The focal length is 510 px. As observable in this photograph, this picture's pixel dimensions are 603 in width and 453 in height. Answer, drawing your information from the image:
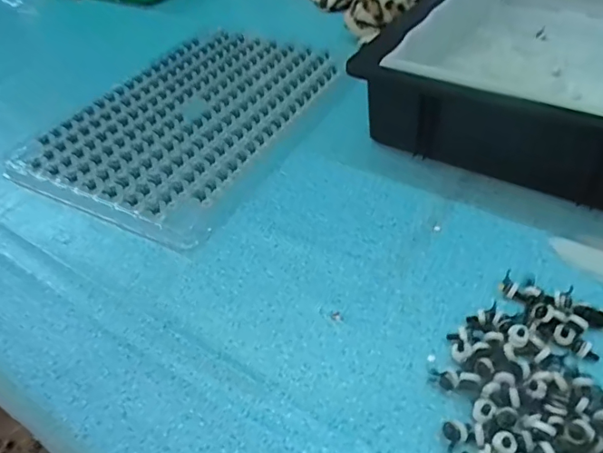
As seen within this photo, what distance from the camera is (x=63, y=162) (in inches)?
21.28

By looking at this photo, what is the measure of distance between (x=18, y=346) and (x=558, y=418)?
0.37m

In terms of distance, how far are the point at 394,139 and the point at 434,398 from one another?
0.27 metres

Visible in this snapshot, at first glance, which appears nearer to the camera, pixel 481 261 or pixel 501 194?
pixel 481 261

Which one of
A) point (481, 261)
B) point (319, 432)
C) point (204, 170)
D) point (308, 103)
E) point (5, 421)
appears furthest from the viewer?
point (5, 421)

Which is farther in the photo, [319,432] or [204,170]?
[204,170]

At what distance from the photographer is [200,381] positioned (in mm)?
348

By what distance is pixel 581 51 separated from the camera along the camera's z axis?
61.1 centimetres

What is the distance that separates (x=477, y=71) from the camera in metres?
0.57

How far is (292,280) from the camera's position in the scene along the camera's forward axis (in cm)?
40.7

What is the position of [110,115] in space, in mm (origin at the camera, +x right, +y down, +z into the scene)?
(-227, -131, 598)

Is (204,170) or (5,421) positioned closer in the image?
(204,170)

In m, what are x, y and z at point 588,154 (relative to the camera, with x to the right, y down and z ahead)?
(0.222, -0.055, 0.393)

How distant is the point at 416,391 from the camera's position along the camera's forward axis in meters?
0.33

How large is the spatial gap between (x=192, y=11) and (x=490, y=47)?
585 mm

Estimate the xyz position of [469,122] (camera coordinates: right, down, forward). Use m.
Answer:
(0.148, -0.092, 0.447)

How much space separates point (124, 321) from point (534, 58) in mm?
534

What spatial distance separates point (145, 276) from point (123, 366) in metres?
0.08

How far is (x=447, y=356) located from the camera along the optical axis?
1.146 feet

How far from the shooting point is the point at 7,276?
0.43 meters

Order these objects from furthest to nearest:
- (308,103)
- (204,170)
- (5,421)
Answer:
(5,421) > (308,103) > (204,170)

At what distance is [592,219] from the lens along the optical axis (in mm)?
433

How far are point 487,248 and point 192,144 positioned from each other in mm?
321
